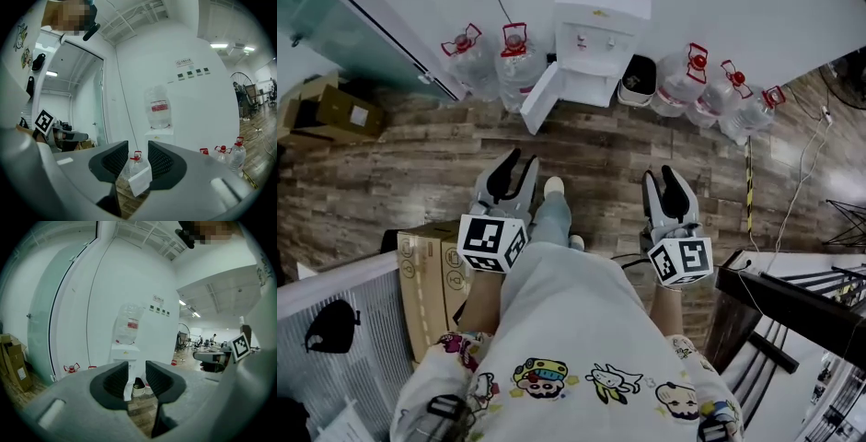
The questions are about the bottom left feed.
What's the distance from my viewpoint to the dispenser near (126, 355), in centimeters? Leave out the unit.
63.0
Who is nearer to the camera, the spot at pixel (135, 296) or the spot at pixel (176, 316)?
spot at pixel (135, 296)
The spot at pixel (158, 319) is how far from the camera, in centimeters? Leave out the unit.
115.8
